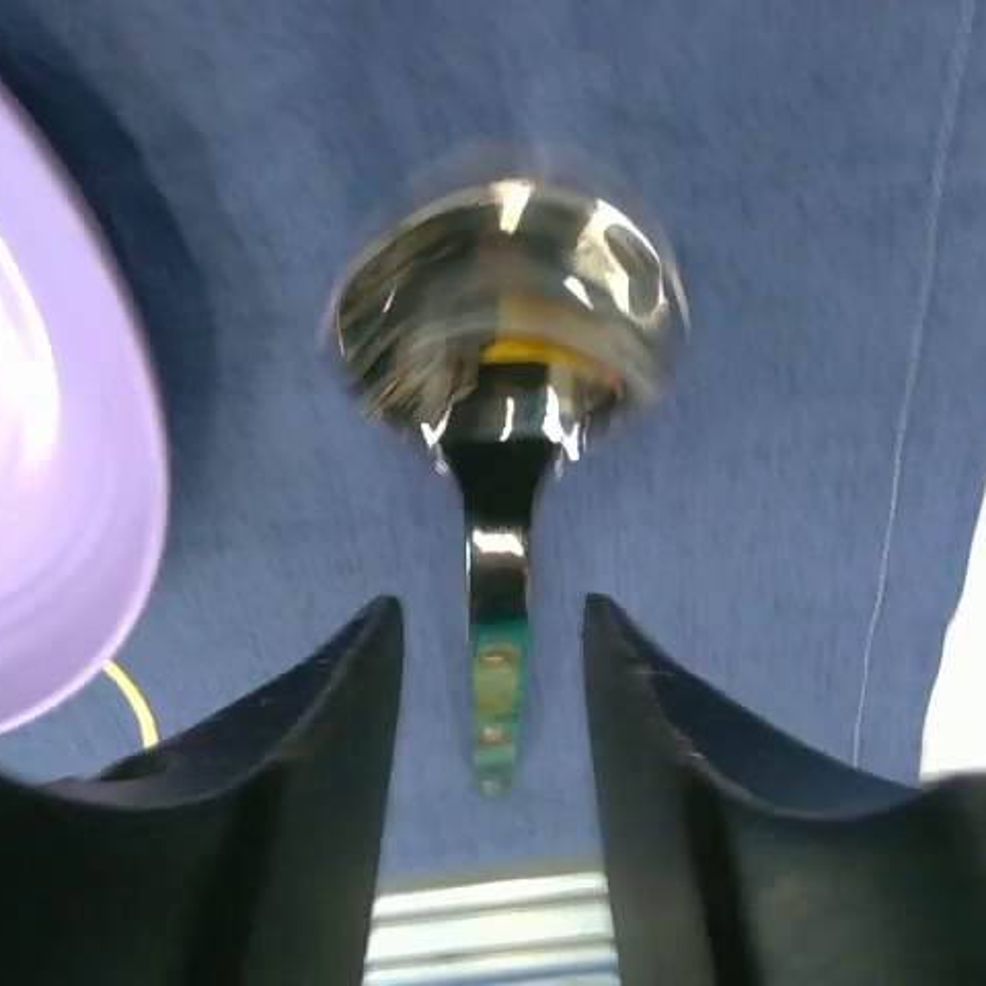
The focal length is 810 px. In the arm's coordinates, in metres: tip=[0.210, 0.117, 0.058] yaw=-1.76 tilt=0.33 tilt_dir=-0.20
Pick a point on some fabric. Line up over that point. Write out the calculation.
Fabric: at (837, 159)
Spot straight below the gripper: (491, 588)
Offset right in the picture ≈ 0.062 m
Offset up in the picture ≈ 0.073 m
Picture right, in the arm's axes = (cos(yaw), sin(yaw)) = (cos(-1.76), sin(-1.76)) = (-0.188, -0.982)
Picture up, in the arm's axes = (-sin(yaw), cos(yaw)) = (0.982, -0.188)
Move = offset right × picture right + offset up × picture up = 0.062 × (-0.188, -0.982) + 0.073 × (0.982, -0.188) = (0.060, -0.075) m
Goal = tip + move = (0.210, 0.117) + (0.060, -0.075) = (0.270, 0.042) m
Distance to move = √(0.060² + (-0.075)²) = 0.096 m
Already lined up (within 0.02 m)? 0.096 ≥ 0.02, so no
